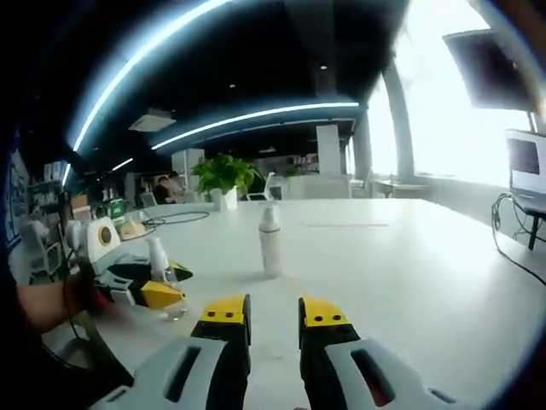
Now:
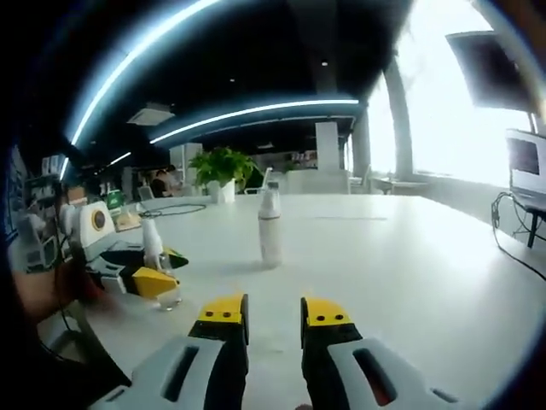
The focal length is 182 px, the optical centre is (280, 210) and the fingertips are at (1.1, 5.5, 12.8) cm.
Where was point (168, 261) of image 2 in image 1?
[173, 275]
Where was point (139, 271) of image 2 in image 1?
[146, 285]
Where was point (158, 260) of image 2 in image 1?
[164, 274]
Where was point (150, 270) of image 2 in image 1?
[157, 283]
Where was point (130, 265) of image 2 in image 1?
[137, 279]
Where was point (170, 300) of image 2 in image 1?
[176, 310]
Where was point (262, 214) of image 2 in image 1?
[263, 227]
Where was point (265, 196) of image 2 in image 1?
[266, 209]
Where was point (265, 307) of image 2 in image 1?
[267, 316]
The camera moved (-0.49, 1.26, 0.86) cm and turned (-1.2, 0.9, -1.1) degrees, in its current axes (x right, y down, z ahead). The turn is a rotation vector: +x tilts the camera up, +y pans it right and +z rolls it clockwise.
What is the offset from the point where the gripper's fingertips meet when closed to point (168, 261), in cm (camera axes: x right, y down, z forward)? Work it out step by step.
Match in image 1: (173, 275)
Lens distortion: too large to triangulate
Depth by eye ≈ 17.1 cm
Right of the camera ≈ -12.6 cm
Down from the camera ≈ 5.8 cm
Offset = (right, down, depth) − fingertips = (-12.6, 5.8, 17.1) − (1.1, 5.5, 12.8) = (-13.7, 0.3, 4.3) cm
If I closed now, would that point be between the fingertips? no
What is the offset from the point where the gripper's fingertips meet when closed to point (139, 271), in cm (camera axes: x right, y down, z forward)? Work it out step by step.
Match in image 1: (146, 285)
Lens distortion: too large to triangulate
Depth by eye ≈ 13.8 cm
Right of the camera ≈ -14.6 cm
Down from the camera ≈ 6.2 cm
Offset = (right, down, depth) − fingertips = (-14.6, 6.2, 13.8) − (1.1, 5.5, 12.8) = (-15.7, 0.7, 1.0) cm
If I closed now, would that point be between the fingertips? no
